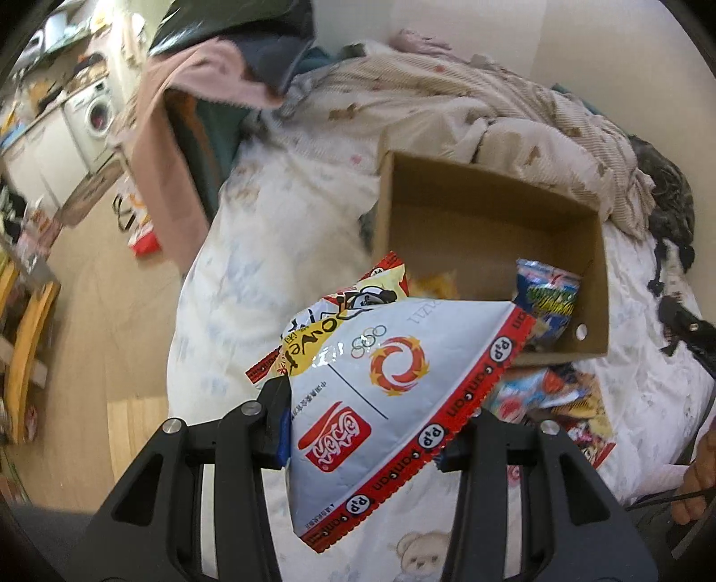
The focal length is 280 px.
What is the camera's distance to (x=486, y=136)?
1.449 ft

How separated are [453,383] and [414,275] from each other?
0.253 meters

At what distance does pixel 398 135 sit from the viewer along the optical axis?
49.7 centimetres

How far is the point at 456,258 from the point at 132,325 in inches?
41.27

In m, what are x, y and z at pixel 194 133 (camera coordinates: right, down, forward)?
(-0.277, -0.257, 0.348)

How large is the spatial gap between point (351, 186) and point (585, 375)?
0.477 metres

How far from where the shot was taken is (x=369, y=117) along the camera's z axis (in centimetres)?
52.2

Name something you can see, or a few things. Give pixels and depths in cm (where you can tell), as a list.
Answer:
- chair [188,148]: 36.3 cm
- washing machine [99,117]
- open cardboard box [492,211]: 31.0 cm

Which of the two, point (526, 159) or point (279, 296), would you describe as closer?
point (279, 296)

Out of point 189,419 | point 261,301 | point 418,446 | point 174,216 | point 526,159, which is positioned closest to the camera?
point 418,446

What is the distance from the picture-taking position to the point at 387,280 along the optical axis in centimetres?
13.2

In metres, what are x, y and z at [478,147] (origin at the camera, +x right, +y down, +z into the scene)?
(0.233, -0.274, 0.455)

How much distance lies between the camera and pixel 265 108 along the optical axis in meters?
0.389

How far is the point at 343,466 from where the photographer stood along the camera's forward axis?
6.6cm

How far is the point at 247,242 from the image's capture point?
0.364m

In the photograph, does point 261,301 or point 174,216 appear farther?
point 174,216

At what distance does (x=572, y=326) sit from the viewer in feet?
0.937

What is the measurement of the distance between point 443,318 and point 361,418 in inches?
1.50
